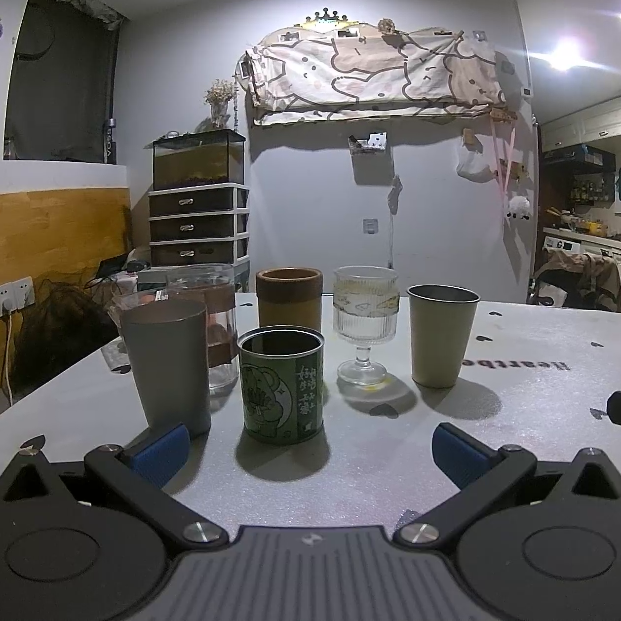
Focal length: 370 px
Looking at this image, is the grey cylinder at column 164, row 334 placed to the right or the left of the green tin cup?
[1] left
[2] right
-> [1]
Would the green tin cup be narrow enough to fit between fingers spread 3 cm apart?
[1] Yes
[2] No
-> [2]
